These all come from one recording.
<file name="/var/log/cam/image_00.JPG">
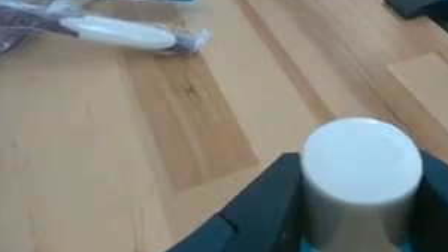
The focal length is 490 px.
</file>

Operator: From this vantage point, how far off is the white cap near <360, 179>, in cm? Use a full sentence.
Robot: The distance from the camera to the white cap near <360, 179> is 8.4 cm.
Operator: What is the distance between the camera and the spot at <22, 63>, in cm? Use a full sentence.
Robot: The spot at <22, 63> is at a depth of 27.5 cm.
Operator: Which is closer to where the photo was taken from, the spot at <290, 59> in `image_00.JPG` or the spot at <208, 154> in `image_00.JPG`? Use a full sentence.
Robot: When the spot at <290, 59> in `image_00.JPG` and the spot at <208, 154> in `image_00.JPG` are compared by distance to the camera, the closer is the spot at <208, 154> in `image_00.JPG`.
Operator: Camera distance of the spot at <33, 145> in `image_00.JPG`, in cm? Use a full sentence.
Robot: The distance from the camera to the spot at <33, 145> in `image_00.JPG` comes out to 23.0 cm.
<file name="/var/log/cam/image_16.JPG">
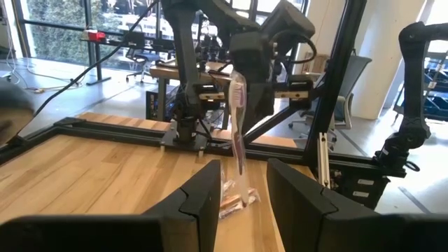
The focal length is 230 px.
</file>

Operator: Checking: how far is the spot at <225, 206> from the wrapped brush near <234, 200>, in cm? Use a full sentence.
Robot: distance from the spot at <225, 206> to the wrapped brush near <234, 200> is roughly 2.9 cm
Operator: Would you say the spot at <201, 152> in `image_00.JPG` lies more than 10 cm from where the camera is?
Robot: yes
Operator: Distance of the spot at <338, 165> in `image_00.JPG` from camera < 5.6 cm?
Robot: no
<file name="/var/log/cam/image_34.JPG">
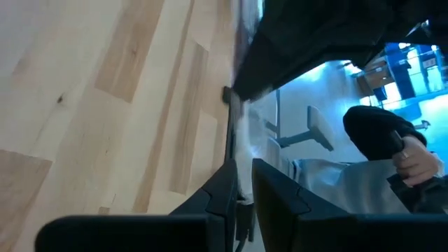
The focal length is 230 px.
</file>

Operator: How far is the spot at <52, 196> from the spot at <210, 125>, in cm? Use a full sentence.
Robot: The vector from the spot at <52, 196> to the spot at <210, 125> has a length of 18.7 cm.
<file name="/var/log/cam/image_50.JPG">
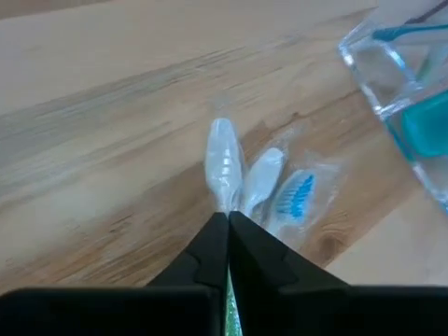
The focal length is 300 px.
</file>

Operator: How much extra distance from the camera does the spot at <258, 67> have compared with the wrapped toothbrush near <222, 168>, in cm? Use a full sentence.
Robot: The difference in camera distance, the spot at <258, 67> minus the wrapped toothbrush near <222, 168>, is 3.6 cm.
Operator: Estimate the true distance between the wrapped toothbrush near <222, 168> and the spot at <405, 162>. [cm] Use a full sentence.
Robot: Measured in 3D, the distance from the wrapped toothbrush near <222, 168> to the spot at <405, 162> is 14.0 cm.
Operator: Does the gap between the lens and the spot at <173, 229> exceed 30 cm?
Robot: no
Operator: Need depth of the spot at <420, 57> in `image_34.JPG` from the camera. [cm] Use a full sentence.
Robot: The spot at <420, 57> in `image_34.JPG` lies at roughly 366.7 cm from the camera.
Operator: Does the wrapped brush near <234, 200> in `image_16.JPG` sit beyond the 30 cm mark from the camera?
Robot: yes
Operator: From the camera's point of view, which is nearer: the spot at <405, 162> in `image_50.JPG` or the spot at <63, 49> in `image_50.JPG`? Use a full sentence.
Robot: Of the two, the spot at <405, 162> in `image_50.JPG` and the spot at <63, 49> in `image_50.JPG`, the one nearest the camera is the spot at <63, 49> in `image_50.JPG`.
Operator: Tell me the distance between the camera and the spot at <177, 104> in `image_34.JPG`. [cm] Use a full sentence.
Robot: The spot at <177, 104> in `image_34.JPG` appears at a camera distance of 27.6 cm.
